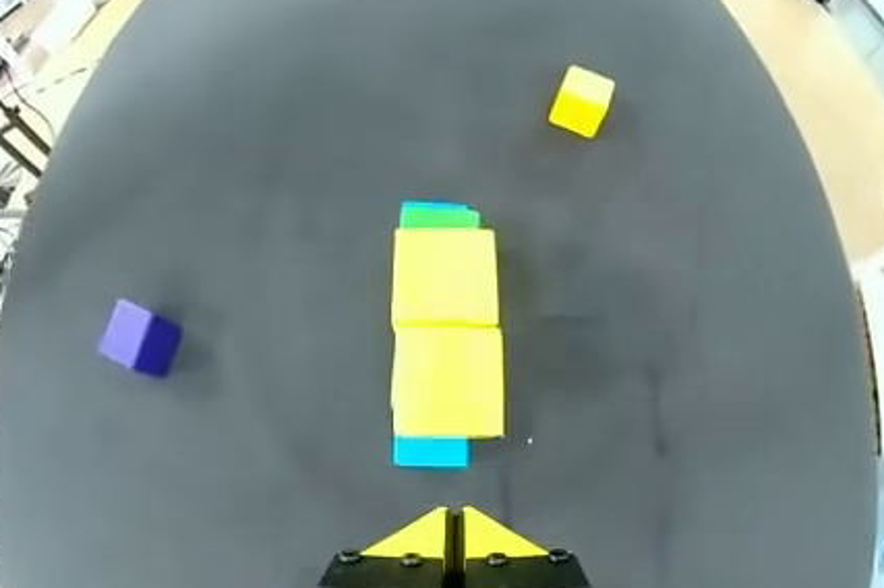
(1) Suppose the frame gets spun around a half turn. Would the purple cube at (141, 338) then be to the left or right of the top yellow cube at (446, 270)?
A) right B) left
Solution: A)
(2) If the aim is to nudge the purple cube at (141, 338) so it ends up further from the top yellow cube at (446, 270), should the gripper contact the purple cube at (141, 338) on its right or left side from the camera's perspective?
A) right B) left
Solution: A)
